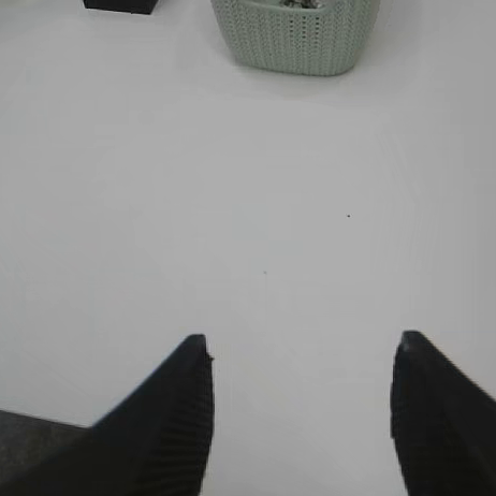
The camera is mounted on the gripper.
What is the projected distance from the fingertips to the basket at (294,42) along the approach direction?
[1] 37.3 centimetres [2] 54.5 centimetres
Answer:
[1] 37.3 centimetres
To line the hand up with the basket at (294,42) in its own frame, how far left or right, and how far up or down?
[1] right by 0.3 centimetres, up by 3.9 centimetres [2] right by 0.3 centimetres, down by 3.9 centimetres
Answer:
[1] right by 0.3 centimetres, up by 3.9 centimetres
